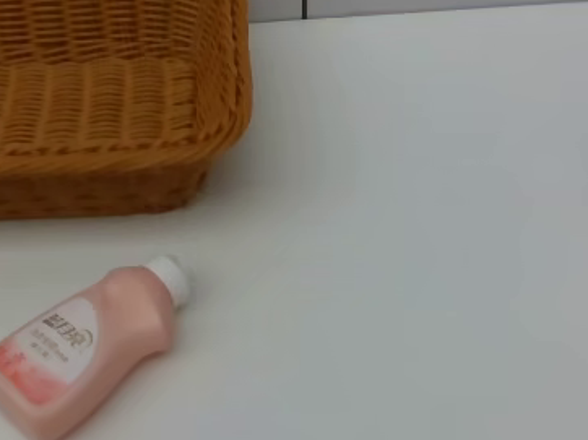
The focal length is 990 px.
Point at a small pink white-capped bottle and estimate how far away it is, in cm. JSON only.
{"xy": [51, 374], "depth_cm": 44.6}
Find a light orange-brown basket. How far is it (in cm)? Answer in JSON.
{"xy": [57, 88], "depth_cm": 63.8}
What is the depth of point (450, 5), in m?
0.68
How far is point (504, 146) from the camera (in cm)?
58.2
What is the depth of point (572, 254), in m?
0.52
